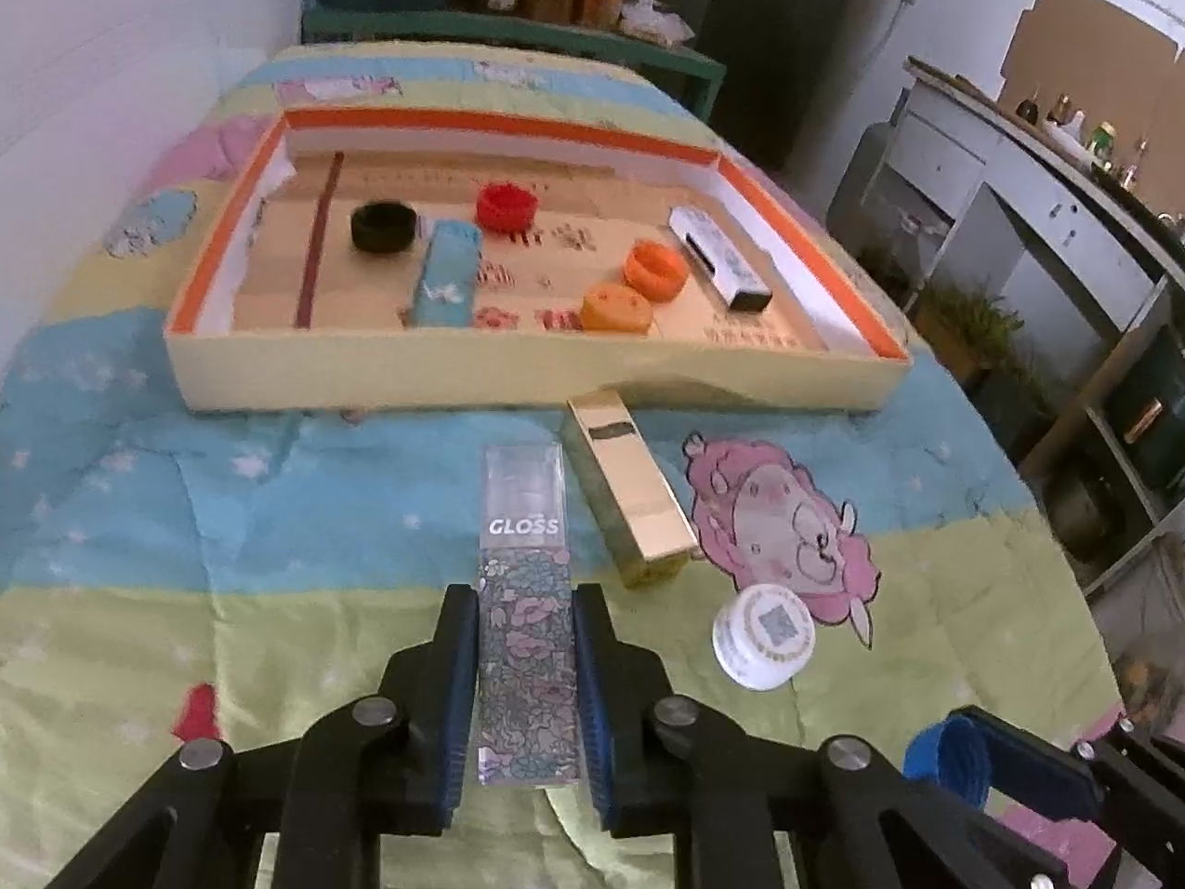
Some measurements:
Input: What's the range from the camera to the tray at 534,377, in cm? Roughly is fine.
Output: Estimated at 18 cm.
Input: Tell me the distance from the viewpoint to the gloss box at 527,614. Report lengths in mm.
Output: Somewhere near 115 mm.
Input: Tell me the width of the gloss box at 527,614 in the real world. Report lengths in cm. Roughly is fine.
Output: About 2 cm.
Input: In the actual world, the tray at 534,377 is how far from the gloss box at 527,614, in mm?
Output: Estimated: 90 mm.
